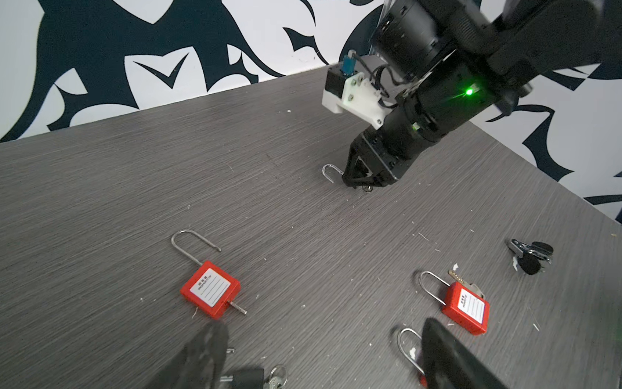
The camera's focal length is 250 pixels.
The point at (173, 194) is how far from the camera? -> 0.348 m.
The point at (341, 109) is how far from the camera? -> 0.321 m.
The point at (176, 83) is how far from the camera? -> 0.467 m.
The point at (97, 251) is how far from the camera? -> 0.289 m.
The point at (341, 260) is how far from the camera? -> 0.327 m.
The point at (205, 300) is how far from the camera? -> 0.255 m.
